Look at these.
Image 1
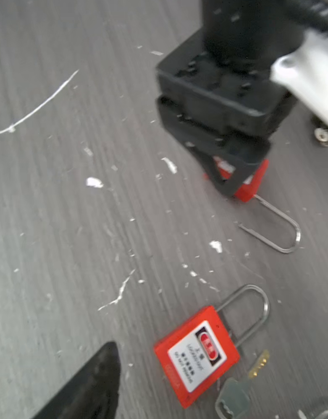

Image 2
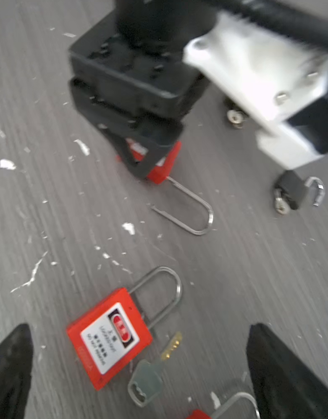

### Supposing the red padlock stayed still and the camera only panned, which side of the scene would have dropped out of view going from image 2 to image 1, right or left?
right

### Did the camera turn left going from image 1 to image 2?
no

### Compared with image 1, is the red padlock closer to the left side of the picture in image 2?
yes

